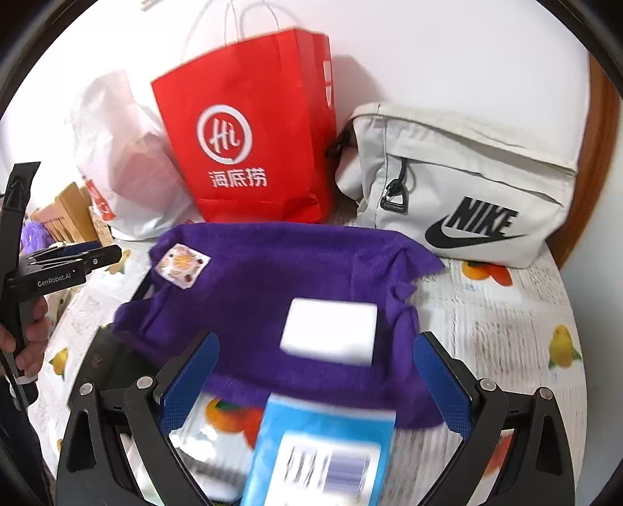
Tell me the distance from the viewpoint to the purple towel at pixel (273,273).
about 29.5 cm

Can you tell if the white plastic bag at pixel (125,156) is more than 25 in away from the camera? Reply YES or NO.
NO

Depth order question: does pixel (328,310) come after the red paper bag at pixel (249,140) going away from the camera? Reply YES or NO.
NO

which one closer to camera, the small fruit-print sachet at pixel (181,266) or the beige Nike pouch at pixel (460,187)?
the beige Nike pouch

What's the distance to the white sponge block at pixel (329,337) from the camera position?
about 19.4 cm

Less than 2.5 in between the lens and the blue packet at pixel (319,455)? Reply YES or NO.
NO

